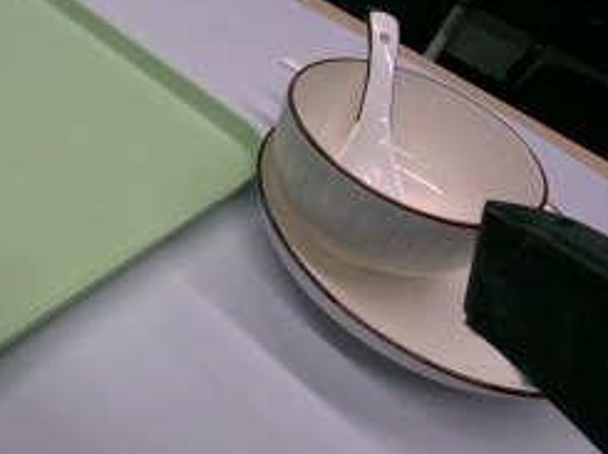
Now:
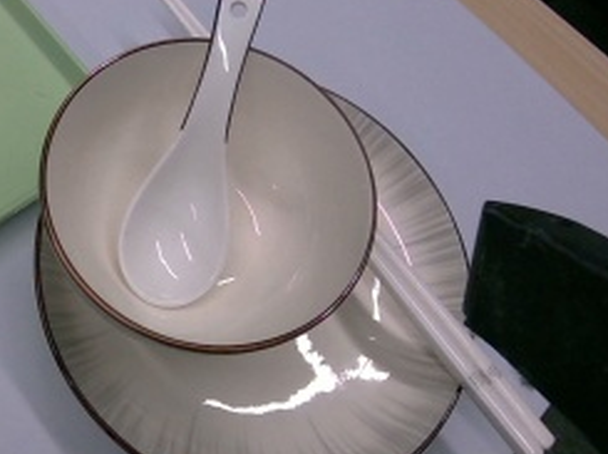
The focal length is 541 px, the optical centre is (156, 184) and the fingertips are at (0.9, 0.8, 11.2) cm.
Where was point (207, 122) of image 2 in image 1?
[376, 116]
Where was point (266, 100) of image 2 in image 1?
[409, 105]
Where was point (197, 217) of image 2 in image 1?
[381, 177]
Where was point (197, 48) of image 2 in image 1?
[357, 66]
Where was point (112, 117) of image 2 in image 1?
[308, 111]
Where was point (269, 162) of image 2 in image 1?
[422, 148]
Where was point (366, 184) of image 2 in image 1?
[522, 150]
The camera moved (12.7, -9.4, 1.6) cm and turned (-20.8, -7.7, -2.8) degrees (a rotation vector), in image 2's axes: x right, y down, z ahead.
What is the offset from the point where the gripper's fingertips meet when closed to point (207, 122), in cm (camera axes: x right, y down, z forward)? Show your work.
Match in image 1: (376, 116)
Lens distortion: small
Without the rotation = (376, 116) rotated by (20.8, 7.7, 2.8) degrees = (511, -102)
Parallax in x = 511 - 207 = 304 px
Pixels from centre = 511 - 156 = 355 px
Depth = (focal length * move right - pixels from centre * move ahead) / parallax = (541 * 12.7 - 355 * 1.6) / 304 = (6870.7 - 568) / 304 = 6302.7 / 304 = 20.7 cm
Right of the camera = (x - centre x) * depth / focal length = (207 - 156) * 20.7 / 541 = 2.0 cm
Down from the camera = (y - centre y) * depth / focal length = (122 - 184) * 20.7 / 541 = -2.4 cm
From the fingertips = (right, down, depth) - fingertips = (2.0, -2.4, 20.7) - (0.9, 0.8, 11.2) = (1.1, -3.2, 9.5) cm
Is that point where the fingertips would close? no
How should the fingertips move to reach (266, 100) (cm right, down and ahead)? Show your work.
Match in image 1: (409, 105)
Lens distortion: small
Without the rotation = (409, 105) rotated by (20.8, 7.7, 2.8) degrees = (558, -116)
Parallax in x = 558 - 266 = 292 px
Pixels from centre = 558 - 156 = 402 px
Depth = (focal length * move right - pixels from centre * move ahead) / parallax = (541 * 12.7 - 402 * 1.6) / 292 = (6870.7 - 643.2) / 292 = 6227.5 / 292 = 21.3 cm
Right of the camera = (x - centre x) * depth / focal length = (266 - 156) * 21.3 / 541 = 4.3 cm
Down from the camera = (y - centre y) * depth / focal length = (100 - 184) * 21.3 / 541 = -3.3 cm
From the fingertips = (right, down, depth) - fingertips = (4.3, -3.3, 21.3) - (0.9, 0.8, 11.2) = (3.4, -4.1, 10.1) cm
Is that point where the fingertips would close? no
